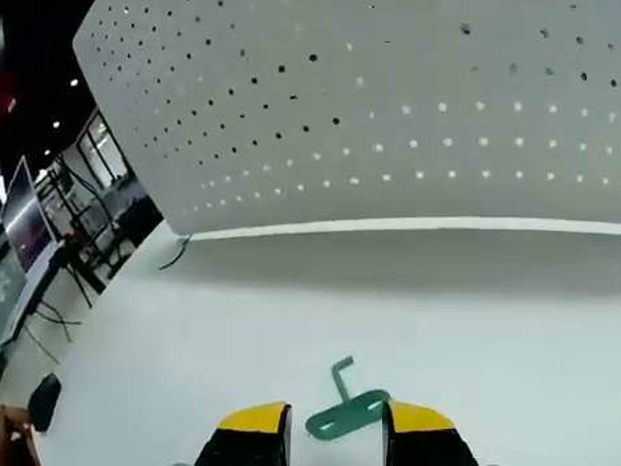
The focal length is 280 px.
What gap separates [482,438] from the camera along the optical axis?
0.09 metres

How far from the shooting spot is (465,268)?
0.17 m

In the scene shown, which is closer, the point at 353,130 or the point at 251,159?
the point at 353,130

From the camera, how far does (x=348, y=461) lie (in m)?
0.10

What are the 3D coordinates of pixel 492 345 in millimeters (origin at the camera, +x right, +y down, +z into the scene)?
(101, 60, 122)

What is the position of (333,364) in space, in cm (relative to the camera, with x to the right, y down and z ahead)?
(1.3, 7.7, 15.2)

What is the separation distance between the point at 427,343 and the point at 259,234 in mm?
220

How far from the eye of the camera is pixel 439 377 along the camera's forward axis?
0.400ft

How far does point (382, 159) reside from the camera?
200 millimetres

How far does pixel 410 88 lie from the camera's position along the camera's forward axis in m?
0.16

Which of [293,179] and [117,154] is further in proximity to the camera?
[117,154]

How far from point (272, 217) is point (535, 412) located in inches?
10.74

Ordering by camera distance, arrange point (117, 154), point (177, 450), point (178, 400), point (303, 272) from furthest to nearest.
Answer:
point (117, 154) > point (303, 272) > point (178, 400) > point (177, 450)

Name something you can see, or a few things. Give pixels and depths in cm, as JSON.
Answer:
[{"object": "white pegboard mounting plate", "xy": [438, 92], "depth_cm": 15.0}]

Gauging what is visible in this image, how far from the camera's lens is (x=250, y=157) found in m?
0.25

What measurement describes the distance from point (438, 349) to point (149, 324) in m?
0.29

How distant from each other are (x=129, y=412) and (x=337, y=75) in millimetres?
318

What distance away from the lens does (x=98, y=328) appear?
1.021 feet
